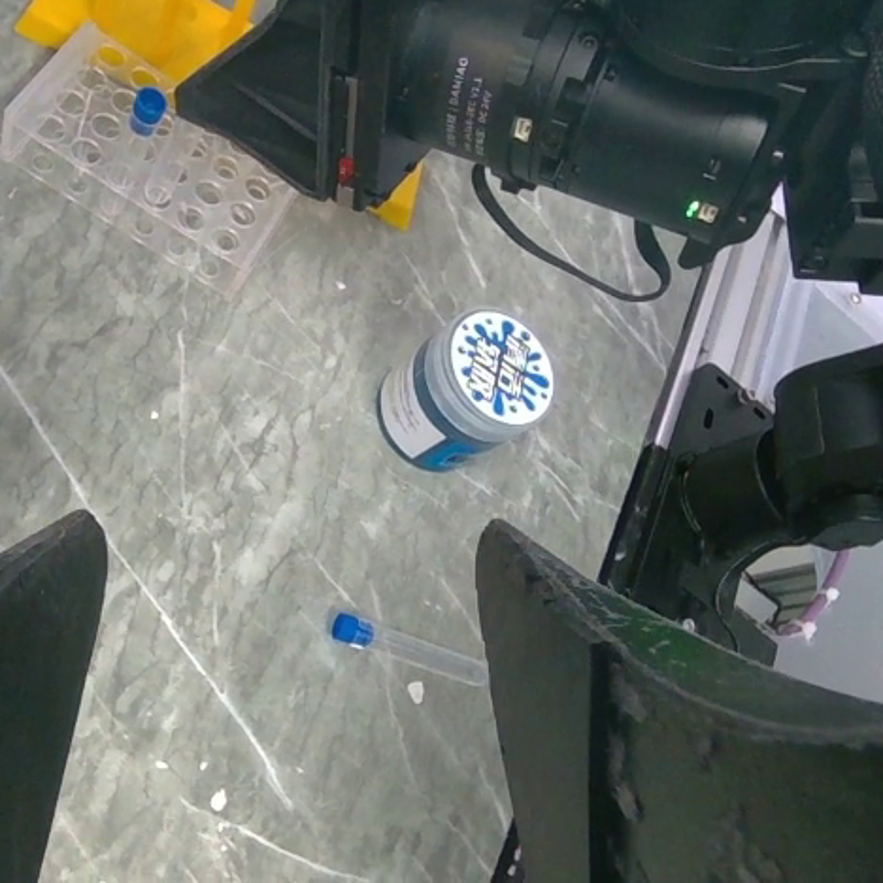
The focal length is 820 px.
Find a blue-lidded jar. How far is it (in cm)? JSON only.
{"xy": [466, 397], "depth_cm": 37.3}
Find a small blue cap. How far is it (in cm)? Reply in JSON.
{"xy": [349, 629], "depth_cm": 37.8}
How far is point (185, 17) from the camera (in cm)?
45.3
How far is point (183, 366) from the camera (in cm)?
39.8
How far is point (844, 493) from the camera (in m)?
0.395
